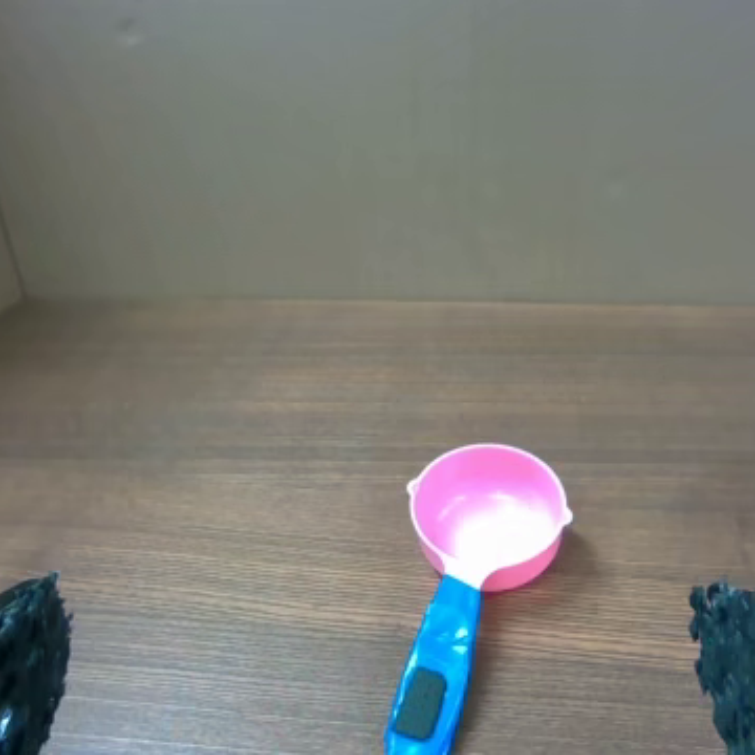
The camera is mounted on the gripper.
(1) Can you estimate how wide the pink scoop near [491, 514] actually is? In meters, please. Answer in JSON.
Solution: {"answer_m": 0.072}
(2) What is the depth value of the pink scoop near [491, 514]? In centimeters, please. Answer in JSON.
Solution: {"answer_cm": 34.9}
